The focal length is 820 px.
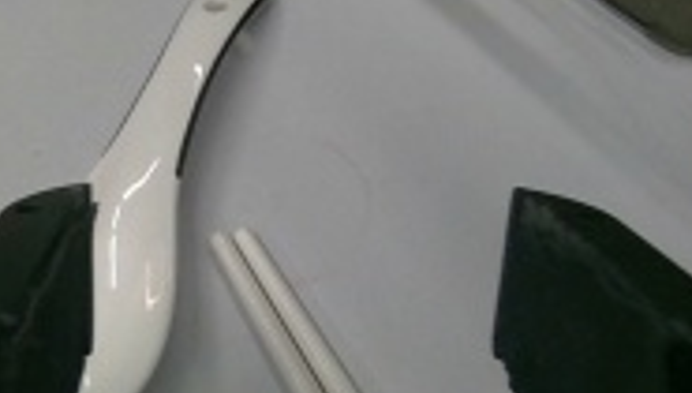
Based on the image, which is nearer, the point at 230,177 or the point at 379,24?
the point at 230,177

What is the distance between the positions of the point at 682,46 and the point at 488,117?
0.152ft

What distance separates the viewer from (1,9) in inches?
8.38

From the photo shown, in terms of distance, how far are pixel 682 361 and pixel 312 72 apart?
137 mm

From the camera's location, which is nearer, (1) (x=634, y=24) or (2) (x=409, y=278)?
(2) (x=409, y=278)

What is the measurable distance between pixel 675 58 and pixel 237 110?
0.100m

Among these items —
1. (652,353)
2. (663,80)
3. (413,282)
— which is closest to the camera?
(652,353)

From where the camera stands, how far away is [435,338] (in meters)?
0.159

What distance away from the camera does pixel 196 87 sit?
0.180 m

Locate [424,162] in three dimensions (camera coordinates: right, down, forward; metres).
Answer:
(0.016, -0.007, 0.182)

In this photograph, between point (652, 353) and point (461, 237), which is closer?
point (652, 353)

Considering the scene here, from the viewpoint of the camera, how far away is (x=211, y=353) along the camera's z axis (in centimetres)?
15.8

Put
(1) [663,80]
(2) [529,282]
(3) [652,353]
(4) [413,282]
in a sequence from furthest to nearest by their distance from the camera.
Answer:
(1) [663,80] → (4) [413,282] → (2) [529,282] → (3) [652,353]

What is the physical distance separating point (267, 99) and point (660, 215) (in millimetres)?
87

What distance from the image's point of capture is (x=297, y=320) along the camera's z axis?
0.162m

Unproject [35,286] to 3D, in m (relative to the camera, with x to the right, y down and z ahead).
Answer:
(-0.029, 0.009, 0.074)

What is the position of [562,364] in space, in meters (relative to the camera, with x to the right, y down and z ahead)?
(0.022, 0.018, 0.089)

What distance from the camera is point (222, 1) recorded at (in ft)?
0.653

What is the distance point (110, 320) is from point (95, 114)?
63mm

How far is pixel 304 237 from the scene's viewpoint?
17.2 centimetres

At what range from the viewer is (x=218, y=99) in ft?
0.633

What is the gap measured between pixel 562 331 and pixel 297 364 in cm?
7.6

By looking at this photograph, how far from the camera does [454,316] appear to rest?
0.531ft
